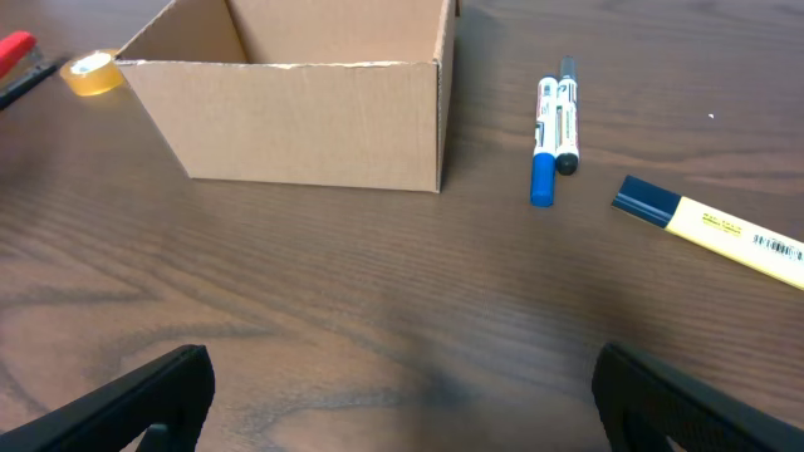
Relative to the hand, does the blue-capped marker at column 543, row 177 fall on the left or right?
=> Right.
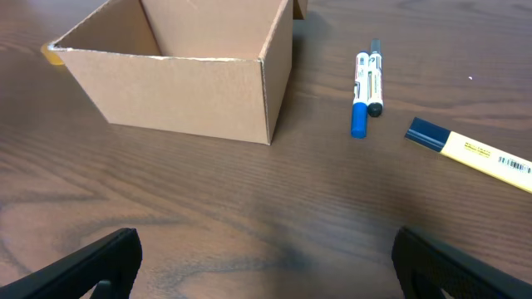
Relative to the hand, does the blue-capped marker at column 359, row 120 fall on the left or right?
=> Right.
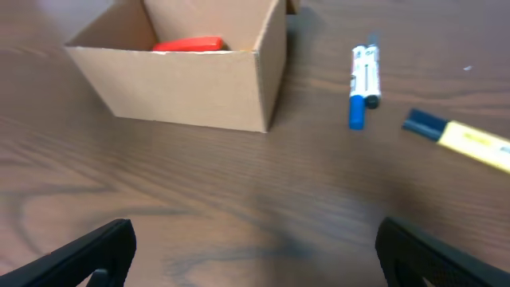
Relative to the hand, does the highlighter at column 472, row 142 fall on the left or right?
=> Right.
